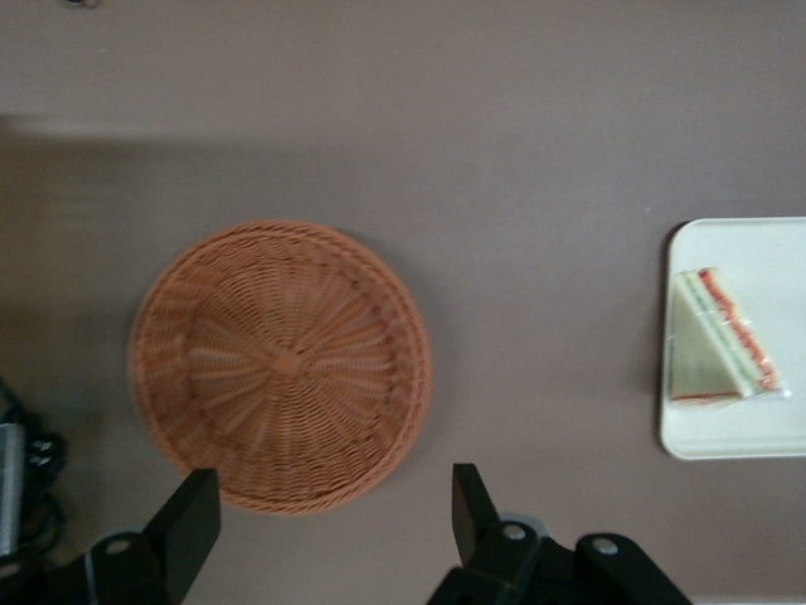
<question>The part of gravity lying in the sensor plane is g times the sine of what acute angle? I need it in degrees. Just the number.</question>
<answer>6</answer>
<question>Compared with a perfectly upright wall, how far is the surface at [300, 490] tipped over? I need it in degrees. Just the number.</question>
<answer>42</answer>
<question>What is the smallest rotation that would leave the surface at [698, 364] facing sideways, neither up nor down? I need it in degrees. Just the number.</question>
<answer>84</answer>
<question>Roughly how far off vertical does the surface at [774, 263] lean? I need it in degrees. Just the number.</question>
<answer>90</answer>
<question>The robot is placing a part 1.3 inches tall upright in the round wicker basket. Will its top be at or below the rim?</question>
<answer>Yes.</answer>
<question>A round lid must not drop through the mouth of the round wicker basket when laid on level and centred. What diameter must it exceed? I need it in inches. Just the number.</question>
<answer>10.7</answer>
